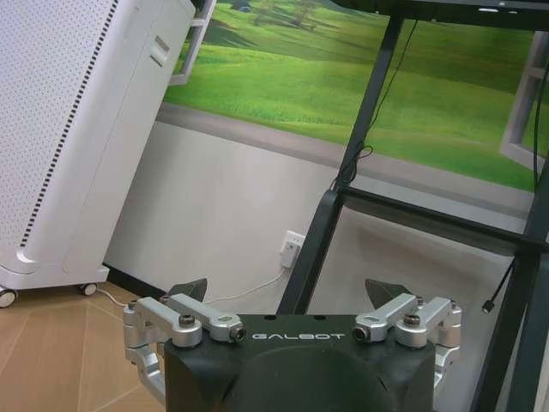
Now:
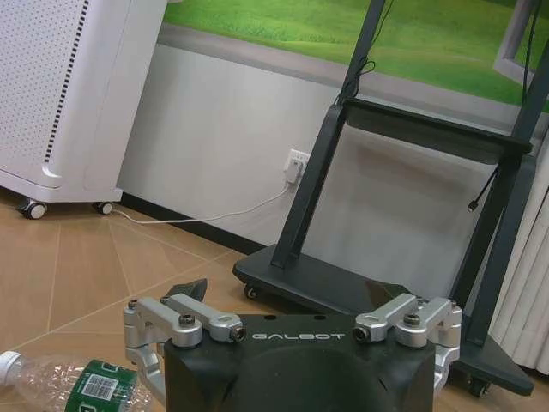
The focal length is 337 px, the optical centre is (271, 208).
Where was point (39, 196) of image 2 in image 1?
[9, 283]
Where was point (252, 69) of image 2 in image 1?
[250, 148]
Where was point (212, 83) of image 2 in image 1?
[209, 161]
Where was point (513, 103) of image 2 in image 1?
[524, 189]
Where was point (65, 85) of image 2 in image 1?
[51, 169]
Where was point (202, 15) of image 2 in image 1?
[204, 96]
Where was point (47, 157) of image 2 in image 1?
[24, 241]
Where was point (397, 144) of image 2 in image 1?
[401, 229]
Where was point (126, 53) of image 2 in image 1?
[119, 136]
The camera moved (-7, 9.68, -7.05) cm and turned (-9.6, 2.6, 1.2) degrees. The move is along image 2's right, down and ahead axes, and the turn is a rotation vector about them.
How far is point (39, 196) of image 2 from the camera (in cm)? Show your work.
In image 1: (9, 283)
Lens distortion: small
With the camera's turn undone = (9, 283) rotated by (9.6, -2.6, -1.2) degrees = (-8, 233)
Disparity in x = -8 - 39 = -47 px
Pixels from centre = -8 - 271 = -279 px
Depth = (focal length * move right - pixels from centre * move ahead) / disparity = (337 * (-7) - (-279) * (-7.05)) / (-47) = (-2359 - 1966.95) / (-47) = -4325.95 / (-47) = 92.0 cm
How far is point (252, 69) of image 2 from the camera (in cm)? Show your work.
In image 1: (250, 148)
Lens distortion: small
With the camera's turn undone = (250, 148) rotated by (9.6, -2.6, -1.2) degrees = (231, 88)
Disparity in x = 231 - 252 = -21 px
Pixels from centre = 231 - 271 = -40 px
Depth = (focal length * move right - pixels from centre * move ahead) / disparity = (337 * (-7) - (-40) * (-7.05)) / (-21) = (-2359 - 282) / (-21) = -2641 / (-21) = 125.8 cm
